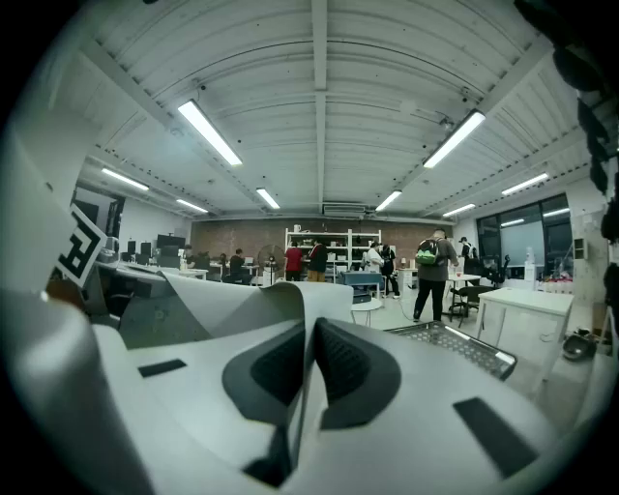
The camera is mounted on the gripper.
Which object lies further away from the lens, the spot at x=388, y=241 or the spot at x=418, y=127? the spot at x=388, y=241
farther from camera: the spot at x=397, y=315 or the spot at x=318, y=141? the spot at x=397, y=315
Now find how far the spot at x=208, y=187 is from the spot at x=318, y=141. 3.30 m
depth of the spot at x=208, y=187 3.29 m
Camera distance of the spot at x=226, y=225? 4.85 m
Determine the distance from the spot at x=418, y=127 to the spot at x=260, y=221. 4.86 m
